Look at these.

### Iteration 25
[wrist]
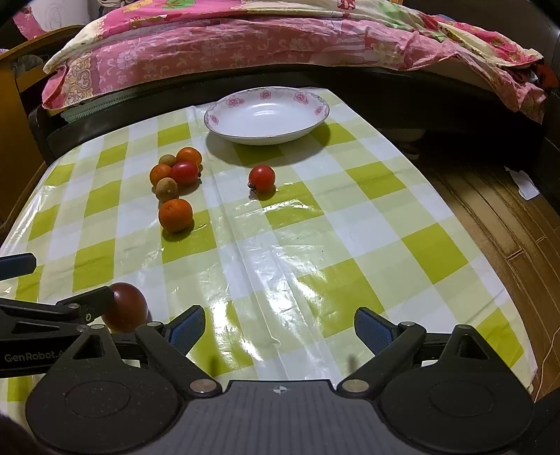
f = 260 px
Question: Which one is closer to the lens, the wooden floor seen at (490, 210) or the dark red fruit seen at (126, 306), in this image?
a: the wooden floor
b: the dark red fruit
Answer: b

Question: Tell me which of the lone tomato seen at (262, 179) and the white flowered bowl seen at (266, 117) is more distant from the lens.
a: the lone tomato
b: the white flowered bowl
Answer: b


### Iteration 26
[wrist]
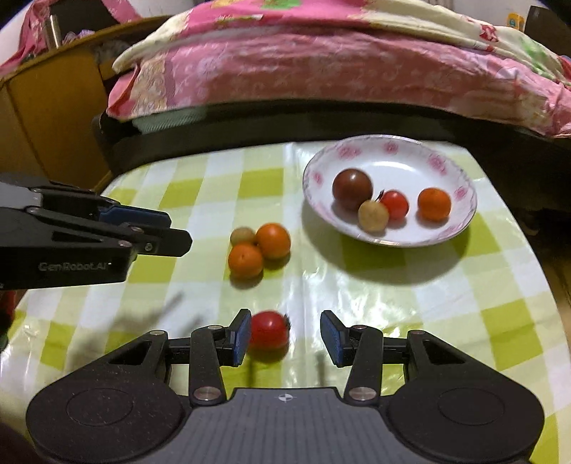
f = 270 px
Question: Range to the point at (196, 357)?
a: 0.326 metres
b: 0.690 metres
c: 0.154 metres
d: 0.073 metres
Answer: d


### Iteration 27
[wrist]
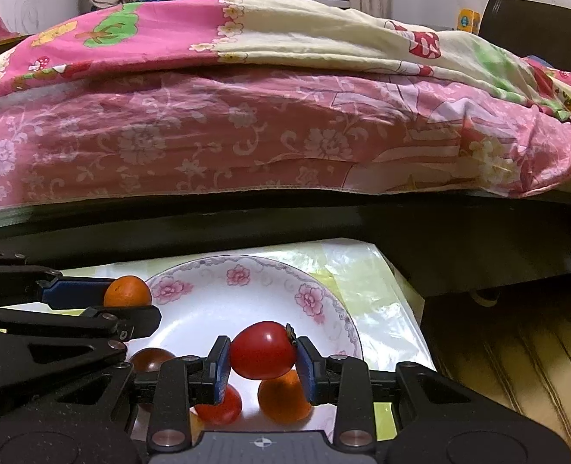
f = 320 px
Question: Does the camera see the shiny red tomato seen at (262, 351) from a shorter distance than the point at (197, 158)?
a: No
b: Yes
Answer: b

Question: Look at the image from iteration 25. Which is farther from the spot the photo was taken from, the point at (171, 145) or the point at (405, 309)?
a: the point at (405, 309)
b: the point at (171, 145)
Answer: b

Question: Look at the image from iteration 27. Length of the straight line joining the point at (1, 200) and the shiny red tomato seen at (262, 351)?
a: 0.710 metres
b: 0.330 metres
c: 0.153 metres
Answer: b


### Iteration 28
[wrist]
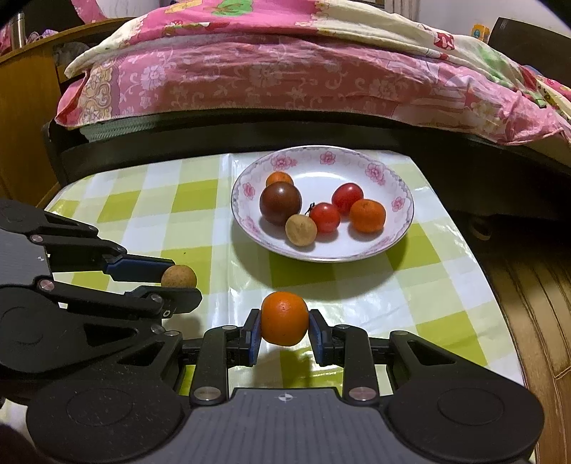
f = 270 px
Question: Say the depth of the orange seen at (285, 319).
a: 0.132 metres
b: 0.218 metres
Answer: a

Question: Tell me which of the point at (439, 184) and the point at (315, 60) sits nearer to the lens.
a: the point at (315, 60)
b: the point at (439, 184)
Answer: a

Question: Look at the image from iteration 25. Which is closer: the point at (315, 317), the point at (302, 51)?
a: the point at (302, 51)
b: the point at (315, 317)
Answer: b

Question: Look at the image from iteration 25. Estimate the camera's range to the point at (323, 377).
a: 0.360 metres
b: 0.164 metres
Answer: b

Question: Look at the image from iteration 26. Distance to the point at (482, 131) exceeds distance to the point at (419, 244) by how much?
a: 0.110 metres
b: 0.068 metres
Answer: a

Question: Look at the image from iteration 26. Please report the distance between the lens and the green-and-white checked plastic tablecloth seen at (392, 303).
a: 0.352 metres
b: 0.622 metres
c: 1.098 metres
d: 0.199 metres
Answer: d

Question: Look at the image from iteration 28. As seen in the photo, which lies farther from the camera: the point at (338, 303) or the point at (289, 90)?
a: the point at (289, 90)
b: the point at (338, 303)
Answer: a

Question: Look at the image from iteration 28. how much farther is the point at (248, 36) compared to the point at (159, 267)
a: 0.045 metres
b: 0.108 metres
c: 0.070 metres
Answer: b

